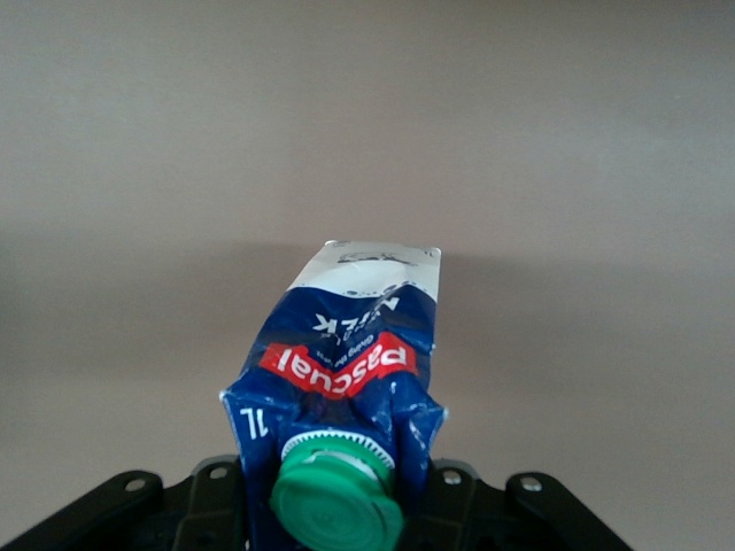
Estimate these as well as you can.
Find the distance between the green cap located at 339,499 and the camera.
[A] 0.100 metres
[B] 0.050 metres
[A]

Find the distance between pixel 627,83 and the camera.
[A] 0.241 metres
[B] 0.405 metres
[B]

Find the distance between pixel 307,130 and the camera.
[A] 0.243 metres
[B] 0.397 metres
[B]

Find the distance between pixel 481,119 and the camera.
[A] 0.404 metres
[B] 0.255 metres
[A]

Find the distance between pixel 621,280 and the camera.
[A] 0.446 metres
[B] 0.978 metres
[A]

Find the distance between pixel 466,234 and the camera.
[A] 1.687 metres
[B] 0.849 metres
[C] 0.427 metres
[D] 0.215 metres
[C]

